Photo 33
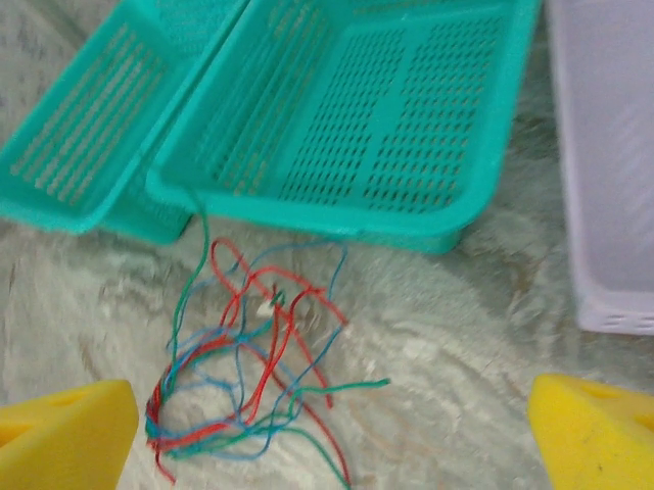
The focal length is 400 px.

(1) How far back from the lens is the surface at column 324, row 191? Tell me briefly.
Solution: Around 37.3 centimeters.
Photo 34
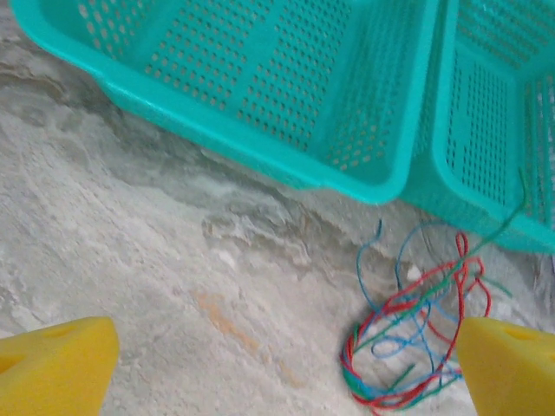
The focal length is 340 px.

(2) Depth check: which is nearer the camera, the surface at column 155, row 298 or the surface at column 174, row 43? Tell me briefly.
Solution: It looks like the surface at column 155, row 298 is nearer.
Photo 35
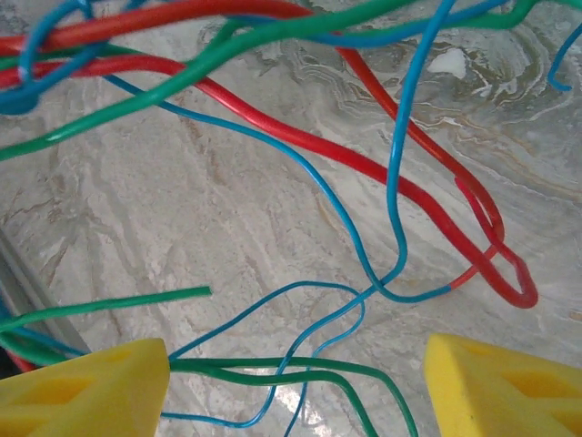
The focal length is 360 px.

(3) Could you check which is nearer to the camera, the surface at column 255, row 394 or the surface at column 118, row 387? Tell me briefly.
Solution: The surface at column 118, row 387 sits closer.
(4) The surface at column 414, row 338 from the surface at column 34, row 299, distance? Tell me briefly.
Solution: Just about 34.3 centimeters.
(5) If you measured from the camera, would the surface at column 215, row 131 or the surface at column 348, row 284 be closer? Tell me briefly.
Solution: The surface at column 348, row 284, I think.
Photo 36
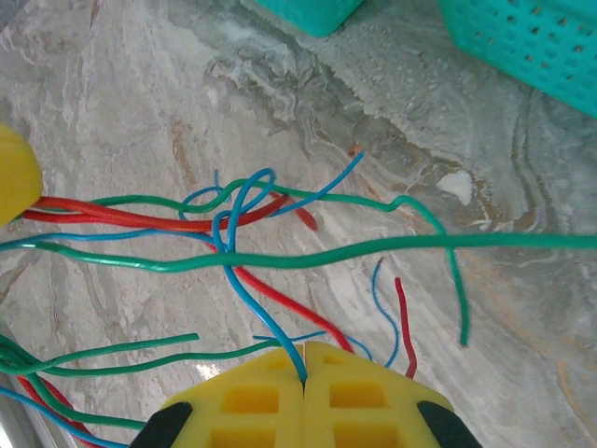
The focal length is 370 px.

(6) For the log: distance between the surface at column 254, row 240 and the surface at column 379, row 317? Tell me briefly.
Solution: That's roughly 9.6 centimeters.
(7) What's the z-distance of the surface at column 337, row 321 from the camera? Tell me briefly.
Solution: Roughly 21.6 centimeters from the viewpoint.
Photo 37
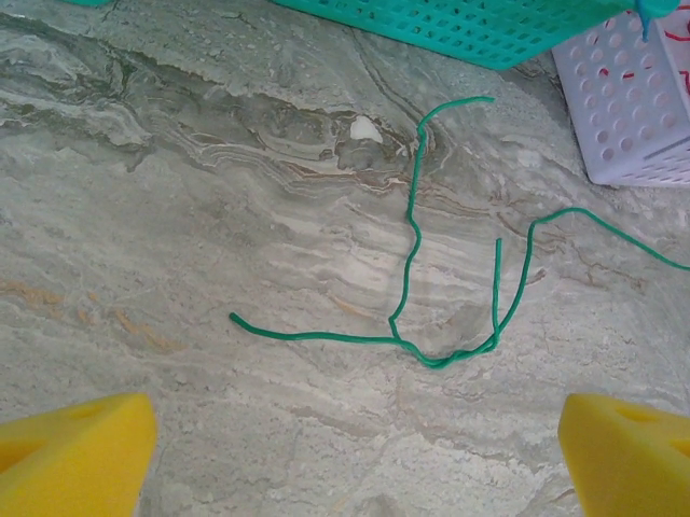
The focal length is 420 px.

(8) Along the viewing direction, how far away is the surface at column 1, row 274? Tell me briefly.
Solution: Close to 17.3 centimeters.
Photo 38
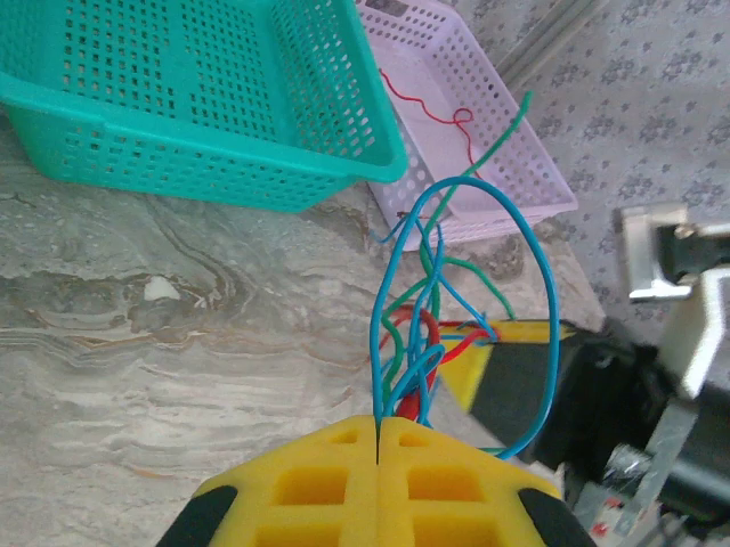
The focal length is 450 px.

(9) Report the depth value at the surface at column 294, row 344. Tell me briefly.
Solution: It's about 33.1 centimeters away.
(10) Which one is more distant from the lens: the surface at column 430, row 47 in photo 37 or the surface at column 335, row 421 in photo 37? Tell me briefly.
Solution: The surface at column 430, row 47 in photo 37, by depth.
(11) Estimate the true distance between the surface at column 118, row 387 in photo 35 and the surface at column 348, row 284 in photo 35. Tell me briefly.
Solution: Roughly 14.1 centimeters in a straight line.
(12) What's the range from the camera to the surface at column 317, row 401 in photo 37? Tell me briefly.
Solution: About 20.7 centimeters from the camera.
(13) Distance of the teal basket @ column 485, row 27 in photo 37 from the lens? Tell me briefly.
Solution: Roughly 26.2 centimeters from the viewpoint.
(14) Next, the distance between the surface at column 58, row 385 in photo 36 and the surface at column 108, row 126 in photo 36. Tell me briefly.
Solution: My estimate is 21.5 centimeters.
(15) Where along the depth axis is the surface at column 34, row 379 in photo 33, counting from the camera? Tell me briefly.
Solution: Estimated at 41.4 centimeters.
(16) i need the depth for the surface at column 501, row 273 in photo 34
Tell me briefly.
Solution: The surface at column 501, row 273 in photo 34 sits about 40.6 centimeters away.
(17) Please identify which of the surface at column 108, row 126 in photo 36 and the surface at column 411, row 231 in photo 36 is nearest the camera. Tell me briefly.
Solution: The surface at column 411, row 231 in photo 36, by the look of it.
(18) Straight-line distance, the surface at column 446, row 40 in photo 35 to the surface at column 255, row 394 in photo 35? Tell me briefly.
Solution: That's roughly 23.4 centimeters.
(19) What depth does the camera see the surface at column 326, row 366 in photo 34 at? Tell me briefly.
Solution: It's 29.7 centimeters away.
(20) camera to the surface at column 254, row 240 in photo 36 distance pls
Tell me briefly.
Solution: Estimated at 24.9 centimeters.
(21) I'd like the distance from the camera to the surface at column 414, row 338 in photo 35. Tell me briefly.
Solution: The depth is 17.3 centimeters.
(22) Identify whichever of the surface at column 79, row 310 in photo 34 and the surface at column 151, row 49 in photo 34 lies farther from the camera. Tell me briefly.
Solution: The surface at column 151, row 49 in photo 34 is farther.
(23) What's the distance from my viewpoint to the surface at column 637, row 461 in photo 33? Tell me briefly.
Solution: I'd estimate 6.4 centimeters.
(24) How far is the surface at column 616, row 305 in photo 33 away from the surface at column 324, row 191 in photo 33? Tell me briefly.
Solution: Somewhere around 25.1 centimeters.
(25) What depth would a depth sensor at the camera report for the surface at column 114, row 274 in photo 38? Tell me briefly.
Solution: Roughly 28.2 centimeters.
